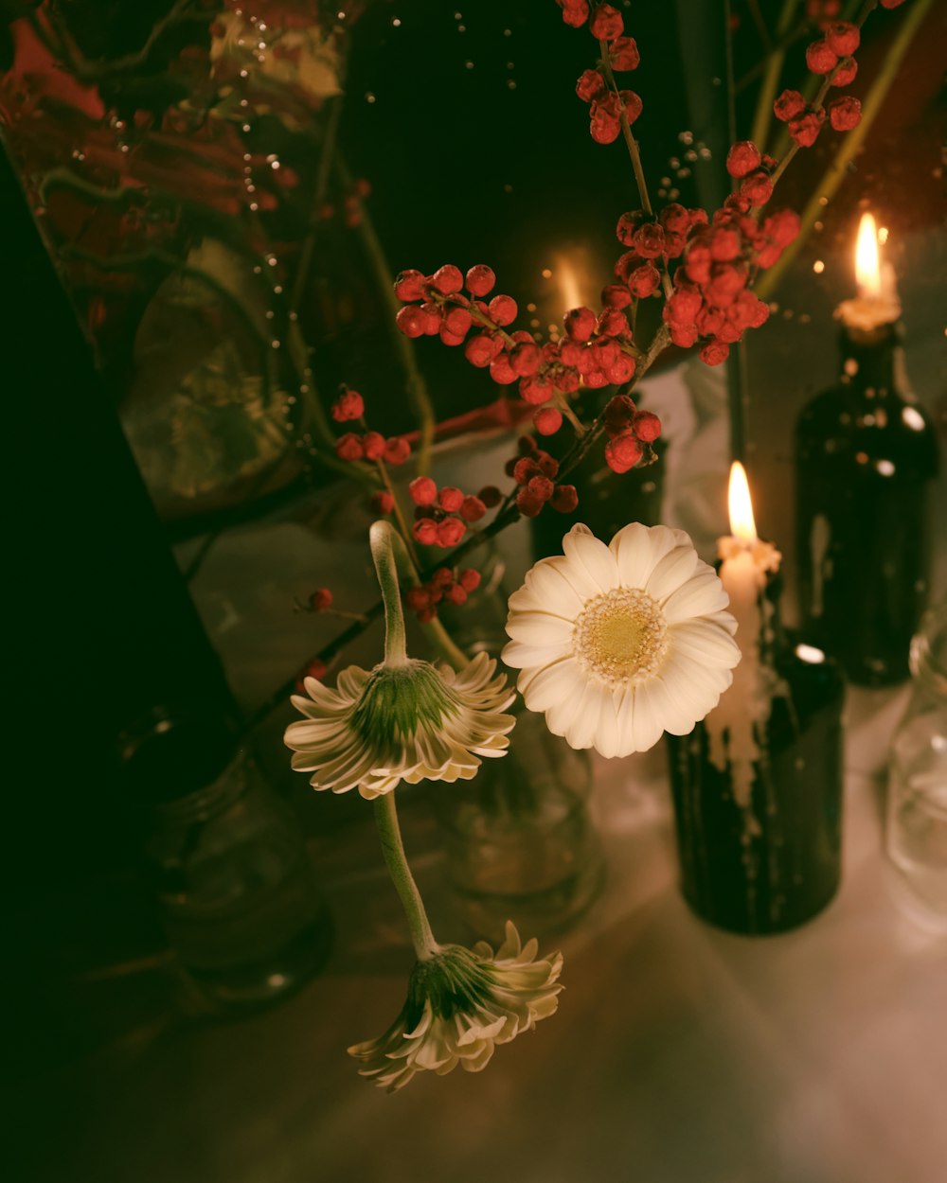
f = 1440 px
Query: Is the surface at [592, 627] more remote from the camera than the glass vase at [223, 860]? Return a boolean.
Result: false
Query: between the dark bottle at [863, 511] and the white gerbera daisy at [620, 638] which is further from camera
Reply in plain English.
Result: Between the dark bottle at [863, 511] and the white gerbera daisy at [620, 638], the one lying at greater depth is the dark bottle.
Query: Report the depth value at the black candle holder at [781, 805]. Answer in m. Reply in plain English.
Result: Seen from the camera, the black candle holder at [781, 805] lies at a depth of 0.721m.
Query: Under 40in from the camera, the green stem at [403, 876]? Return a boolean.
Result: true
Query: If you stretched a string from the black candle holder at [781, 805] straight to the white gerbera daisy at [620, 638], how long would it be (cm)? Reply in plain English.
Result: As the crow flies, the black candle holder at [781, 805] to the white gerbera daisy at [620, 638] is 23.7cm.
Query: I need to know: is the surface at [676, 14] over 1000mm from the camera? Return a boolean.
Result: false
